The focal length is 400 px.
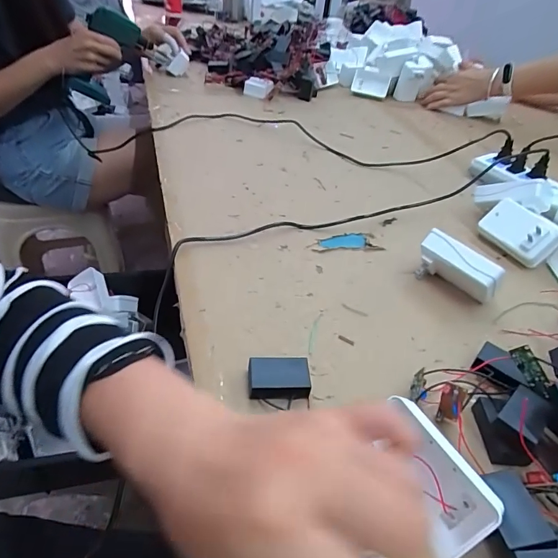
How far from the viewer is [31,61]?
0.792 m

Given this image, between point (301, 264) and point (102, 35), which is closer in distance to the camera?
point (301, 264)

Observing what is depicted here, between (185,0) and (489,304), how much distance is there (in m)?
1.849

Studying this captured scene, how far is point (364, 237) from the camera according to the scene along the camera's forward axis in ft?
1.678

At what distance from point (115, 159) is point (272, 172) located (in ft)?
1.845

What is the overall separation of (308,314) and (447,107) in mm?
831

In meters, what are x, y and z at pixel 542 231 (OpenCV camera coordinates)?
(0.319, -0.057, 0.474)

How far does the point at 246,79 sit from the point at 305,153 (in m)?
0.328

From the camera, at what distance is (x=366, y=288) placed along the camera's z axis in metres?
0.433

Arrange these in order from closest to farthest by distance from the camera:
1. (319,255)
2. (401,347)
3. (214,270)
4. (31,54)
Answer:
(401,347)
(214,270)
(319,255)
(31,54)

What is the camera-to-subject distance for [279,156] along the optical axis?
678 mm

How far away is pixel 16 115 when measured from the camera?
35.09 inches

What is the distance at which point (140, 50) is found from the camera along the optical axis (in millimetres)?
904

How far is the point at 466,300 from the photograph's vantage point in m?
0.447

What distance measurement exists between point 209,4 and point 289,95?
3.679 ft

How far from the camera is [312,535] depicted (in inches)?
5.00

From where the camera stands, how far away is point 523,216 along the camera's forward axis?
501mm

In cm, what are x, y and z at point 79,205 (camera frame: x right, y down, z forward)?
(-51.2, -18.9, 103.5)

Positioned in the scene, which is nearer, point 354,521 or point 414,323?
point 354,521

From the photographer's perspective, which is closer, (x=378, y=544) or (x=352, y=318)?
(x=378, y=544)

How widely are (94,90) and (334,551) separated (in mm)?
990

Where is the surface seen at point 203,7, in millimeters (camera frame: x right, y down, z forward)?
(-324, -1168, 1737)

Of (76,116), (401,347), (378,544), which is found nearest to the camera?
(378,544)
